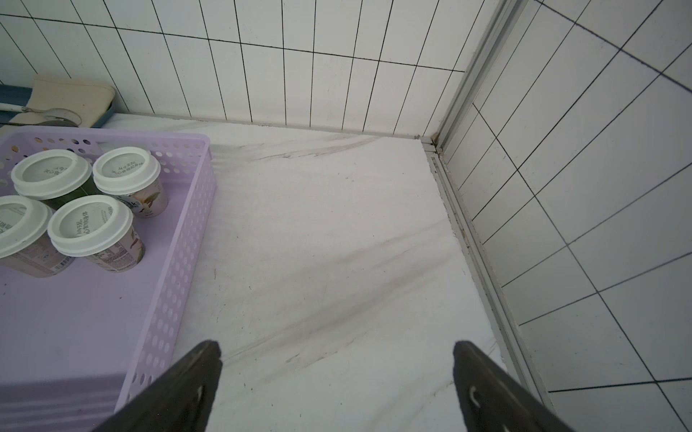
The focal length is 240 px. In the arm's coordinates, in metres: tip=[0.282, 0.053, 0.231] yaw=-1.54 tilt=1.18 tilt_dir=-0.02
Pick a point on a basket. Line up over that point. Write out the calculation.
Basket: at (175, 240)
Where the gripper would land: (311, 407)
Offset right in the picture: about -0.161 m
Offset up in the picture: about 0.128 m
Picture right, in the arm's axes = (cos(yaw), sin(yaw)) = (cos(-1.54), sin(-1.54)) = (0.031, -1.000)
Picture up, in the arm's axes = (-sin(yaw), cos(yaw)) = (1.000, 0.031)
Move = offset right * picture right + offset up * picture up = -0.161 * (0.031, -1.000) + 0.128 * (1.000, 0.031) = (0.123, 0.165) m
Goal = tip + move = (0.282, 0.053) + (0.123, 0.165) = (0.405, 0.218) m
Distance to move = sqrt(0.123^2 + 0.165^2) = 0.206 m
Lined up before moving (within 0.02 m)? 0.206 >= 0.02, so no
